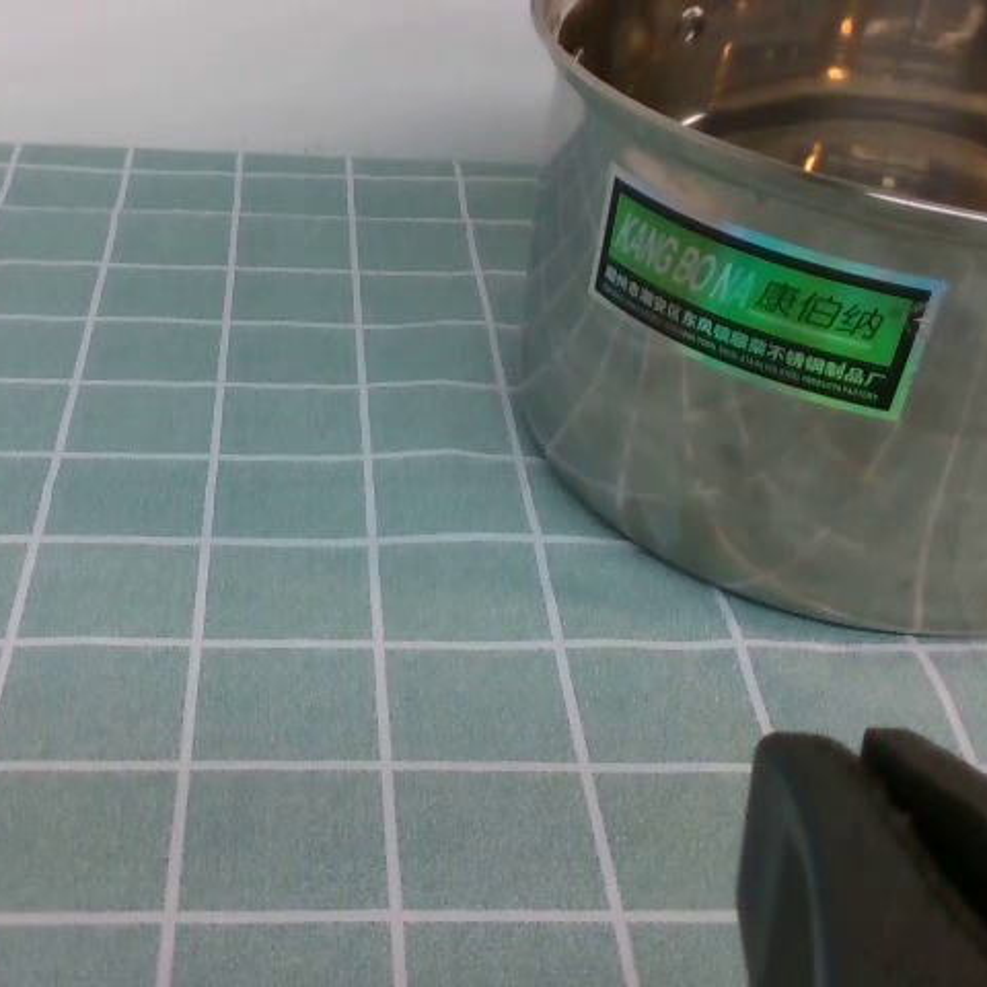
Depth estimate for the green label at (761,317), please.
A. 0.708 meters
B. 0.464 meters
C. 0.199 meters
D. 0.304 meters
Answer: D
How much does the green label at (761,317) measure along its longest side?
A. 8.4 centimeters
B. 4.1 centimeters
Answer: A
